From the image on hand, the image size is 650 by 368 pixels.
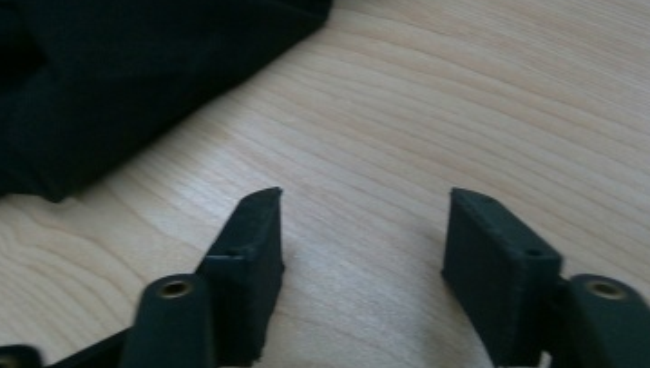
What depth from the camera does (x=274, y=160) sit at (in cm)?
14.9

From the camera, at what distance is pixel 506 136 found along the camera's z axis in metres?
0.15

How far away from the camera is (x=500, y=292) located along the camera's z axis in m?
0.07

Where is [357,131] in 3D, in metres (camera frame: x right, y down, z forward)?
(0.013, -0.020, 0.151)

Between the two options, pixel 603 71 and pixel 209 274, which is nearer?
pixel 209 274

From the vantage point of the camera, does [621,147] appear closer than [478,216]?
No

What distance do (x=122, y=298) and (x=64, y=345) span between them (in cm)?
2.0

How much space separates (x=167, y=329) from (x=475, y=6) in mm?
192

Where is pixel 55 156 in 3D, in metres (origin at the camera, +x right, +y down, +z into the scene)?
(-0.100, -0.010, 0.147)

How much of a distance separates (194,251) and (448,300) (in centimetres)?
8.4

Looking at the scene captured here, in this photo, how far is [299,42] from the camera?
18.1 cm

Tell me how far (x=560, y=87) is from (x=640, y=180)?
1.84 inches

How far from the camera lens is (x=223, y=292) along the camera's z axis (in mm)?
69

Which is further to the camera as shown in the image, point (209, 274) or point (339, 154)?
point (339, 154)

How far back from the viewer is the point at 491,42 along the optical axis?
0.17 m

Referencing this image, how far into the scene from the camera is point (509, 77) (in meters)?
0.16

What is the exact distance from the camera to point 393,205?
0.13 meters

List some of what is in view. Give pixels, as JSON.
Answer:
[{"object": "garment", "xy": [86, 77]}]
